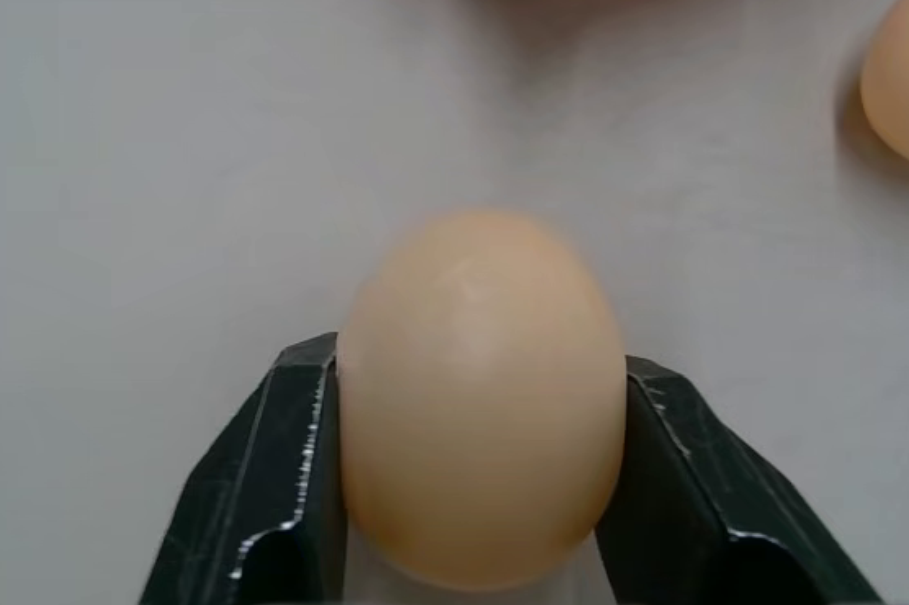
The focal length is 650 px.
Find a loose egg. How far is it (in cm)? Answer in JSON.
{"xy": [478, 376], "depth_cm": 7.0}
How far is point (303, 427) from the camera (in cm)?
7.0
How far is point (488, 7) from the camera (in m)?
0.121
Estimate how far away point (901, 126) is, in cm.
11.1
